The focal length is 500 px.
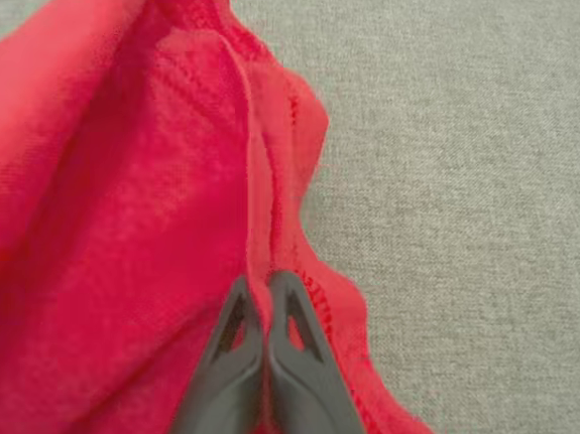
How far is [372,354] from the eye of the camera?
0.13 meters

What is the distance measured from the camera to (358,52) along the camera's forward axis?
198mm

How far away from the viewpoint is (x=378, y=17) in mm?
213

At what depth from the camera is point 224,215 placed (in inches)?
5.92

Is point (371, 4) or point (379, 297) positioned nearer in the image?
point (379, 297)

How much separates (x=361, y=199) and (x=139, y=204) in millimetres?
69

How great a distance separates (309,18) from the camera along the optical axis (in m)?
0.21

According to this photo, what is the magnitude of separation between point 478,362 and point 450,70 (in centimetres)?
11.6

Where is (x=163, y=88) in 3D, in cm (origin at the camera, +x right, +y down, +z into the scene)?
(-4.1, -4.2, 16.7)

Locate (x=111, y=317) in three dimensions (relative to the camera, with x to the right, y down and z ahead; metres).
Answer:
(-0.049, 0.028, 0.134)

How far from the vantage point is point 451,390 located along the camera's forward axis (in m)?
0.13

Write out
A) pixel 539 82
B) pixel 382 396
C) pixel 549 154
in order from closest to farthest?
pixel 382 396 → pixel 549 154 → pixel 539 82

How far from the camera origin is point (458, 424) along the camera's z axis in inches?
4.93

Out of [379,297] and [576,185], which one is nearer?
[379,297]

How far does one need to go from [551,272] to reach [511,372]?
37 millimetres

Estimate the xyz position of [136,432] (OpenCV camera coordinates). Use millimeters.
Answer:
(-39, 55, 120)

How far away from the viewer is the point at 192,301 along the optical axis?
0.14 metres

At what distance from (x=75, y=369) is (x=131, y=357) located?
0.049 feet

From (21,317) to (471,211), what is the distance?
13.9 cm

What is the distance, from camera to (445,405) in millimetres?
127

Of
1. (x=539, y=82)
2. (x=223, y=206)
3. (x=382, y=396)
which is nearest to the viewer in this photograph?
(x=382, y=396)

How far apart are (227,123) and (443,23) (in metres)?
0.11
